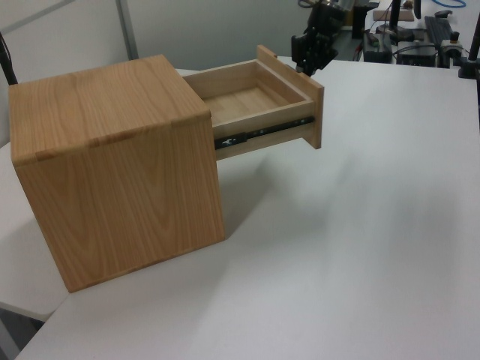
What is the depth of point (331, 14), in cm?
99.0
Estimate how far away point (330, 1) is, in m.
0.978
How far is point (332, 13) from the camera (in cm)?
99.0
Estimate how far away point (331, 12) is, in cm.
98.9
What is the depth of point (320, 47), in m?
1.048
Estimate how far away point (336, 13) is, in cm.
99.0
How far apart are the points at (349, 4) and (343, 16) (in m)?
0.028
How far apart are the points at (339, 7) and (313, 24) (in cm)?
6.4
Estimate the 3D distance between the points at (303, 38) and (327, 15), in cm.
7.0
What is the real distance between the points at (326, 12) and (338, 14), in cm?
2.7
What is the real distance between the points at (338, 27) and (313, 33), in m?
0.055
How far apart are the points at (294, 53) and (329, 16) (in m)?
0.110
